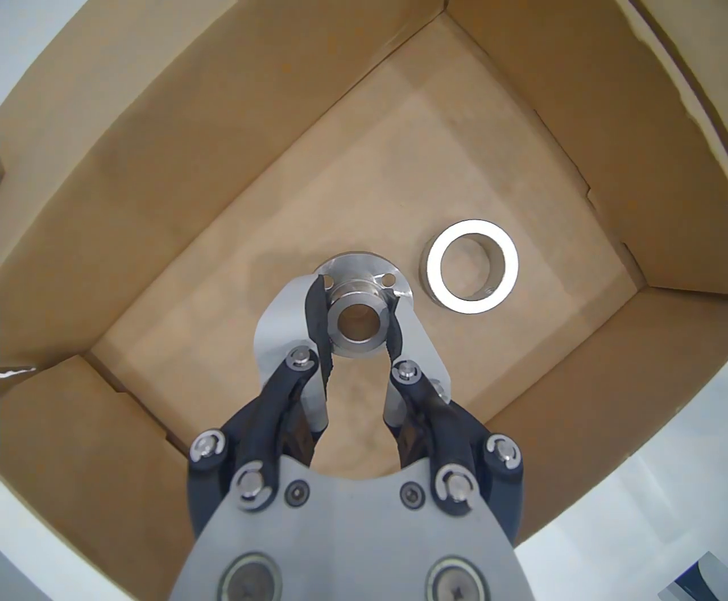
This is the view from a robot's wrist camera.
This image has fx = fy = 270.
how far between pixel [455, 246] and the smooth flanged steel hub at [355, 270]
A) 65mm
B) 219mm
C) 119mm
Answer: A)
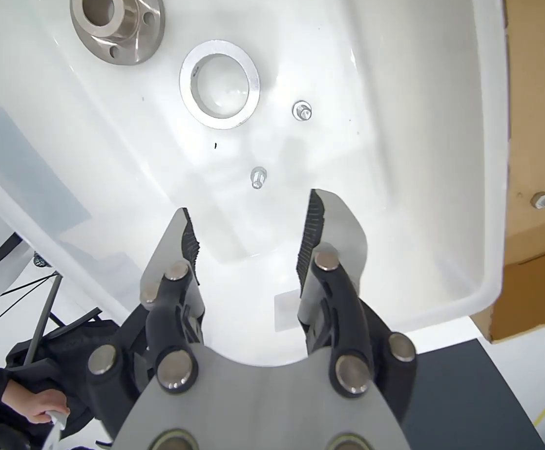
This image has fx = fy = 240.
how far between pixel [137, 163] and pixel [17, 297]
A) 3466mm
B) 940mm
C) 1805mm
Answer: C)
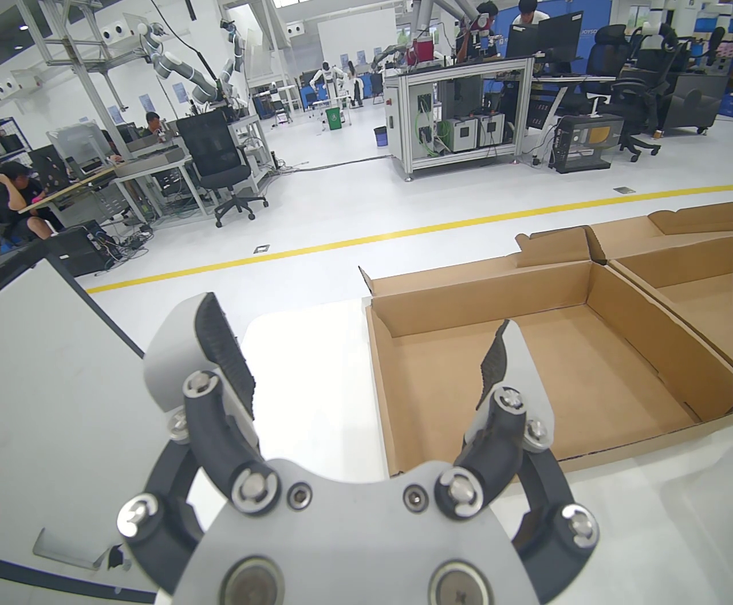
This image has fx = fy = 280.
how far between pixel [267, 8] and the table at [310, 367]
A) 26100mm
B) 53572mm
C) 12716mm
D) 6195mm
Answer: D)
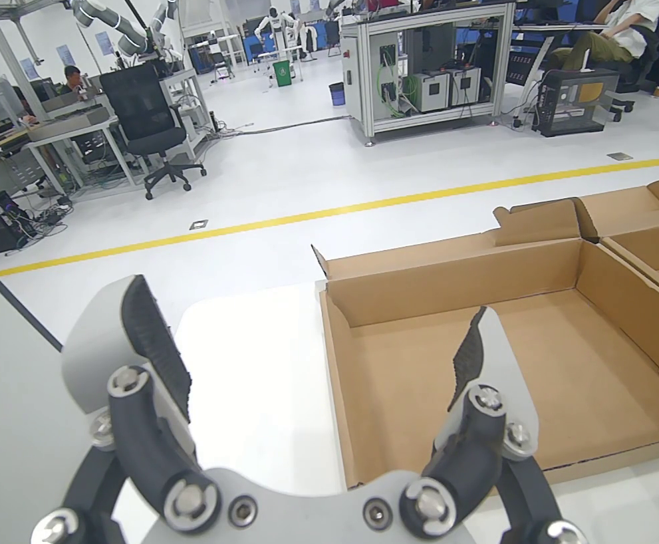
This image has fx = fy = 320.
how far between the white table at [253, 347] and the aluminium-framed equipment rack at [427, 80]
A) 3057mm
B) 12985mm
C) 4951mm
D) 8018mm
Answer: A)
